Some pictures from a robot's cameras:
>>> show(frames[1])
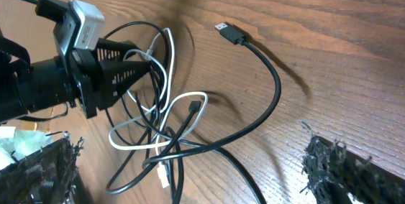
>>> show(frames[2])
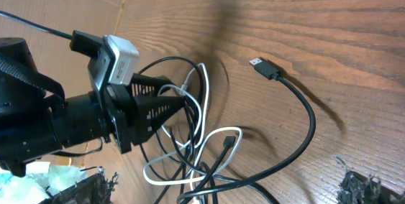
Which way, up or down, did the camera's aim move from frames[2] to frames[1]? down
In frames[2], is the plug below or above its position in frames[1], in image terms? below
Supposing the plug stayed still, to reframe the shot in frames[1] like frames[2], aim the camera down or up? up
